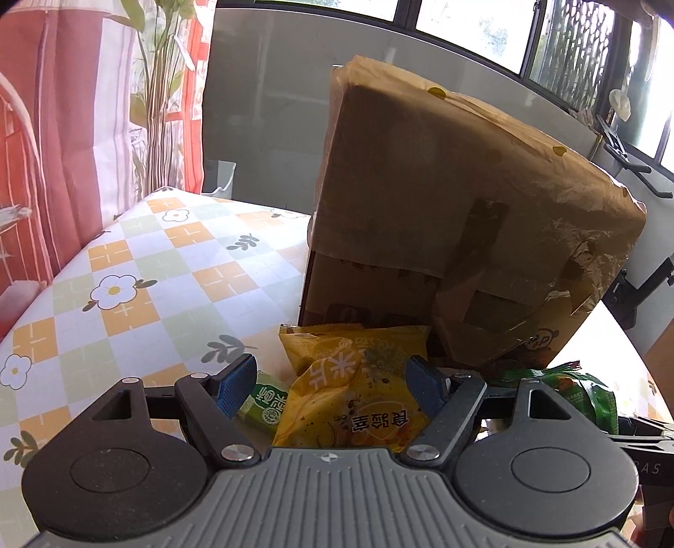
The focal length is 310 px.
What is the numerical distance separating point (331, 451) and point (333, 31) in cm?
145.7

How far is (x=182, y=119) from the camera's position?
550 mm

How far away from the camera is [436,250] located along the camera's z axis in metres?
0.213

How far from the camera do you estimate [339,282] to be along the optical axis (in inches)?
9.33

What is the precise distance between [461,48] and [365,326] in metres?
1.650

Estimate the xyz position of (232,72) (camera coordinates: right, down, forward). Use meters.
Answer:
(-0.419, -0.919, 1.085)

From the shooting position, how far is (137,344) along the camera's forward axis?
235mm

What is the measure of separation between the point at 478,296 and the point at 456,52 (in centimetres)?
154.1

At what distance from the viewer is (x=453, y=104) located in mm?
150

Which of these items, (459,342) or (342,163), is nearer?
(342,163)

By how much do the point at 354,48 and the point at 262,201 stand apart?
857 millimetres

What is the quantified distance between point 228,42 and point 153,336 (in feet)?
4.398

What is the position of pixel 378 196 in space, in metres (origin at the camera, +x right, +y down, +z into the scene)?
(0.031, -0.057, 0.193)

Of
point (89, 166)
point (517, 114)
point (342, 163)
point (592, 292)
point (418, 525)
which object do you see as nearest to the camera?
point (418, 525)

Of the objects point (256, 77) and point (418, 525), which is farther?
point (256, 77)

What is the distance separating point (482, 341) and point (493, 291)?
0.042m

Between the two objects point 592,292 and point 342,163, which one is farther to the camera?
point 592,292

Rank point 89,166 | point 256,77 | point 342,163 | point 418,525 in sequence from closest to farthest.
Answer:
point 418,525 → point 342,163 → point 89,166 → point 256,77

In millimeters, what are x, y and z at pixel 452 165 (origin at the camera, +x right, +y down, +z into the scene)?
(75, -73, 173)

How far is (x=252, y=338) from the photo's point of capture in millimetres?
273

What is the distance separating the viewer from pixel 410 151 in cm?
17.1

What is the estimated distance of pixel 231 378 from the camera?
110mm

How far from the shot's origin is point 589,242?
19.3 centimetres
